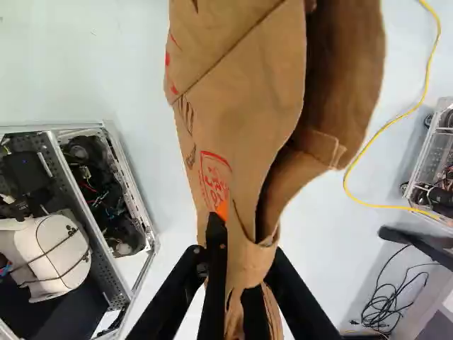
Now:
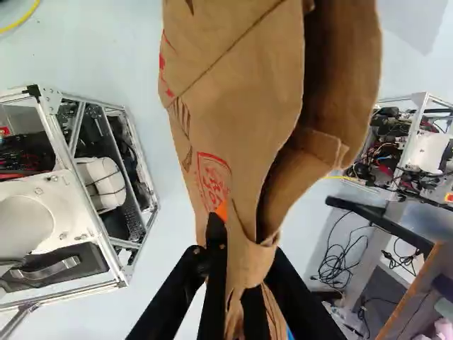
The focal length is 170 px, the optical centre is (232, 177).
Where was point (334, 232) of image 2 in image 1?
[386, 270]
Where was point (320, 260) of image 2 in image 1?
[365, 302]
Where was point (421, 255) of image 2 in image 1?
out of view
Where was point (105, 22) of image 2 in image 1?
[78, 9]
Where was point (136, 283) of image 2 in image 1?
hidden
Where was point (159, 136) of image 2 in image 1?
[155, 156]
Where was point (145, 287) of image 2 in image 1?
hidden
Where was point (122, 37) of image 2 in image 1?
[100, 26]
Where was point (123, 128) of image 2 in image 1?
[104, 151]
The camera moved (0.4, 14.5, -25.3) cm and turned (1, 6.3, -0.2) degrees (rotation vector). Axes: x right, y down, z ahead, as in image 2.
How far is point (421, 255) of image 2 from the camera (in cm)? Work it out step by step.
Match in image 1: out of view, so can't triangulate
Depth ≈ 103.9 cm
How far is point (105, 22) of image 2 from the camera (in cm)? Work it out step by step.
Match in image 1: (78, 9)
Lens distortion: too large to triangulate
Depth ≈ 72.7 cm
